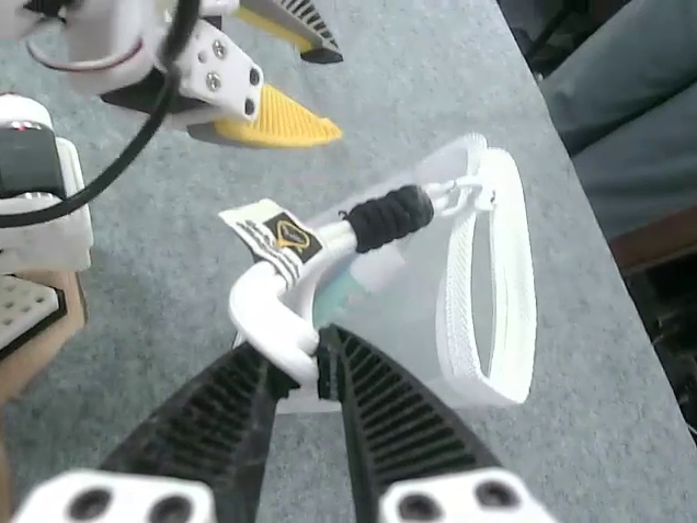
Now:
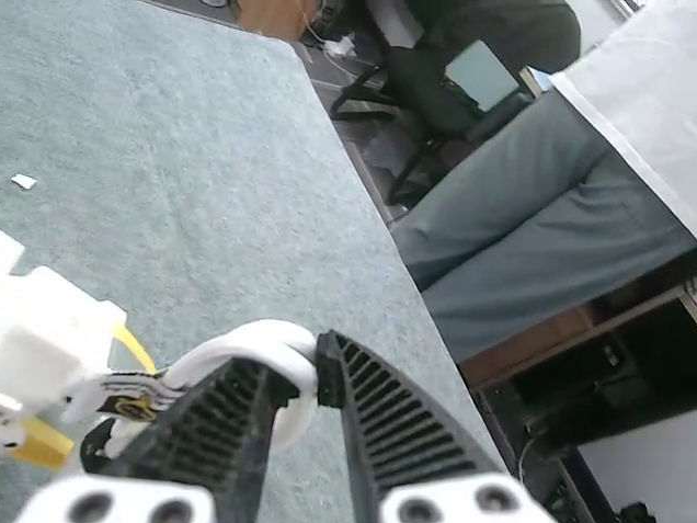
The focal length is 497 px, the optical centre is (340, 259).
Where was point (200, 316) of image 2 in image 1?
[329, 181]
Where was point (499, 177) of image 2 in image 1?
[682, 24]
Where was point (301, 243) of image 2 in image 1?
[437, 104]
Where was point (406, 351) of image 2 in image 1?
[552, 230]
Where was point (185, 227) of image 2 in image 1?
[312, 82]
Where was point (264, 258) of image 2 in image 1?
[396, 119]
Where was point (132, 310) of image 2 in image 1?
[261, 171]
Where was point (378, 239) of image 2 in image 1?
[526, 100]
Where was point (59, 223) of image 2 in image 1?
hidden
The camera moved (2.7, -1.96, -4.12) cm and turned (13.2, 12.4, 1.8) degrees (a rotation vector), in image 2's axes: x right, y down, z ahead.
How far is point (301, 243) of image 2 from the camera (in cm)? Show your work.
Match in image 1: (437, 104)
Lens distortion: small
Without the rotation = (437, 104) rotated by (-13.2, -12.4, -1.8) degrees = (323, 224)
Parallax in x = 323 − 301 = 22 px
Pixels from centre = 323 − 340 = -17 px
Depth = (focal length × move right − pixels from centre × move ahead) / parallax = (497 × 2.7 − (-17) × (-4.12)) / 22 = (1341.9 − 70.04) / 22 = 1271.86 / 22 = 57.8 cm
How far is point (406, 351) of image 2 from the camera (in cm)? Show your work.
Match in image 1: (552, 230)
Lens distortion: small
Without the rotation = (552, 230) rotated by (-13.2, -12.4, -1.8) degrees = (436, 339)
Parallax in x = 436 − 406 = 30 px
Pixels from centre = 436 − 340 = 96 px
Depth = (focal length × move right − pixels from centre × move ahead) / parallax = (497 × 2.7 − 96 × (-4.12)) / 30 = (1341.9 − (-395.52)) / 30 = 1737.42 / 30 = 57.9 cm
